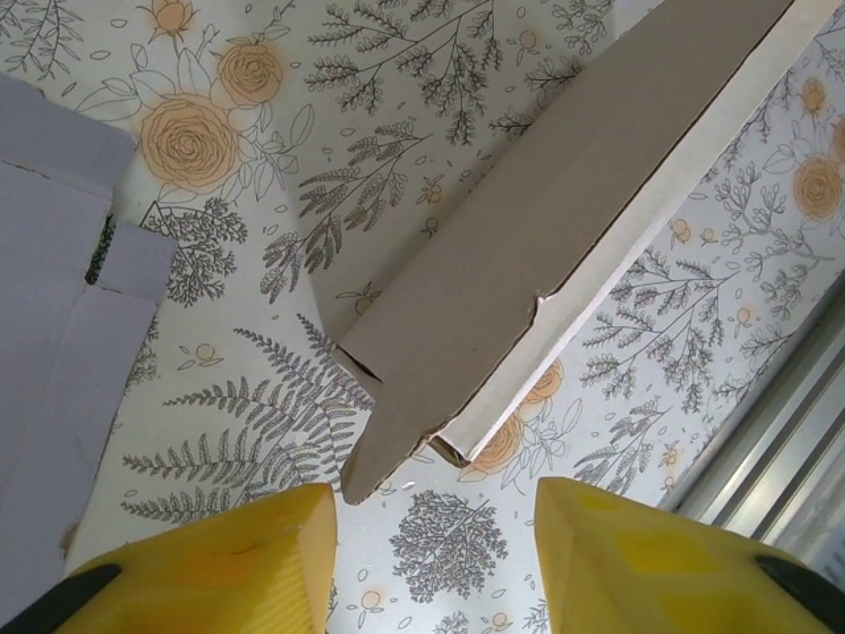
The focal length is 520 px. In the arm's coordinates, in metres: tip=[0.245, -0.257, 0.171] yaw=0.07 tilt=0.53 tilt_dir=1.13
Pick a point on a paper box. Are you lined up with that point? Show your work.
Paper box: at (71, 336)
Where the gripper would land: (343, 393)
Gap right in the picture ≈ -0.112 m
Gap up in the picture ≈ 0.031 m
Picture right, in the arm's axes = (cos(yaw), sin(yaw)) = (cos(0.07), sin(0.07)) = (0.998, 0.070)
Picture up, in the arm's axes = (-sin(yaw), cos(yaw)) = (-0.070, 0.998)
Move = gap right * picture right + gap up * picture up = -0.112 * (0.998, 0.070) + 0.031 * (-0.070, 0.998) = (-0.114, 0.023) m
New position = tip + move = (0.245, -0.257) + (-0.114, 0.023) = (0.131, -0.234) m
Distance to move = sqrt((-0.114)^2 + 0.023^2) = 0.116 m
Lined up (within 0.02 m)? 0.116 >= 0.02, so no
